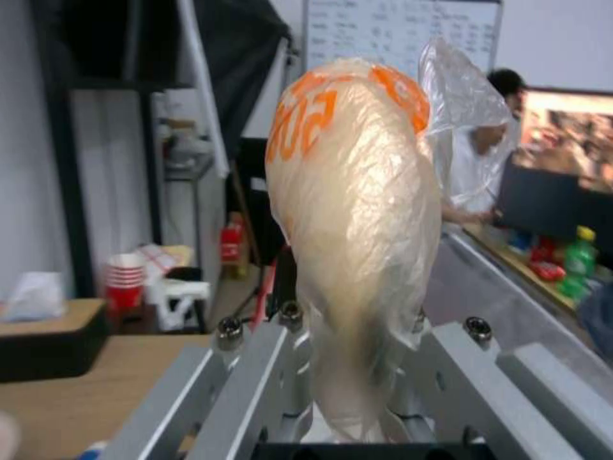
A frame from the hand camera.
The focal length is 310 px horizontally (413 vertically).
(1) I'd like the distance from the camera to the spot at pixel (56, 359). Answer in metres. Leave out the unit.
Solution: 0.575
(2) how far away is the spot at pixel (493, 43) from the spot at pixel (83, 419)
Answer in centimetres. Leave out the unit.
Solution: 285.3
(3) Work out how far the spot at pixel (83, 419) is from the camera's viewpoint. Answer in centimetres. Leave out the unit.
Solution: 51.9
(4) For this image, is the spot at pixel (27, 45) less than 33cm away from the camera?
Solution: no
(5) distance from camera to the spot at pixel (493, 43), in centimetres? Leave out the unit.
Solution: 231.6
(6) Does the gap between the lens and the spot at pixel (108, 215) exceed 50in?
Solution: no
